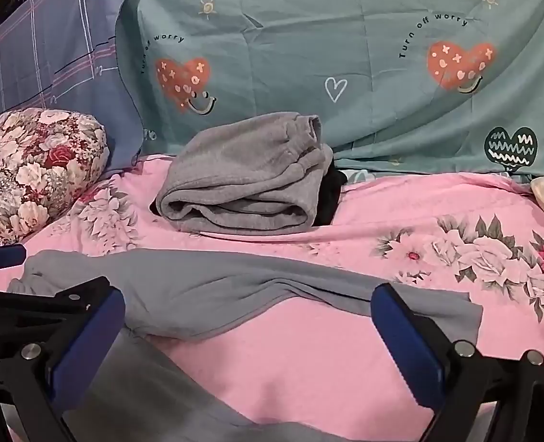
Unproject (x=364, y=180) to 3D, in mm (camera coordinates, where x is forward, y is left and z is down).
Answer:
(510, -168, -71)

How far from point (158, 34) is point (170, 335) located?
0.615 meters

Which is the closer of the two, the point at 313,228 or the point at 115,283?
the point at 115,283

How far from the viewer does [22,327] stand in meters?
0.088

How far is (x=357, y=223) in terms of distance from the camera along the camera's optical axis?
1.336 ft

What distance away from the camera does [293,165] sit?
384 millimetres

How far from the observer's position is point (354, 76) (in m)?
0.496

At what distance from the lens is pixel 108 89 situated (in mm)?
595

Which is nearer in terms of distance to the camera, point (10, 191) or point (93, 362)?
point (93, 362)

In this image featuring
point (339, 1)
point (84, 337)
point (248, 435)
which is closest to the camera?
point (84, 337)

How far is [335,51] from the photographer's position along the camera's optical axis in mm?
483

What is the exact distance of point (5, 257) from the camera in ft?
0.539

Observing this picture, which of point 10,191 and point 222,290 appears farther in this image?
point 10,191

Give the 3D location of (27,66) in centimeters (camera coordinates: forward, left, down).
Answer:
(64.0, 82.6, -51.7)

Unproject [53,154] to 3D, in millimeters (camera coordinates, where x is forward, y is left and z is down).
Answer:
(493, 465, -136)

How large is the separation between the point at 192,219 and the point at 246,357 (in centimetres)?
23.0

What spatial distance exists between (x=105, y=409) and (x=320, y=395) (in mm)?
177

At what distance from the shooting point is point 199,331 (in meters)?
0.270

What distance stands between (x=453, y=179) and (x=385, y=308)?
480 mm

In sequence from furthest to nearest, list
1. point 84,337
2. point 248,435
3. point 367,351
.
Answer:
point 367,351, point 248,435, point 84,337

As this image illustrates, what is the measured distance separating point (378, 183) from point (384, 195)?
3.8 cm

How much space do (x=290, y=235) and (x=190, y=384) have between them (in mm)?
231

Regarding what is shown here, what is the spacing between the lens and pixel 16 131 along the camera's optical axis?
0.521 metres
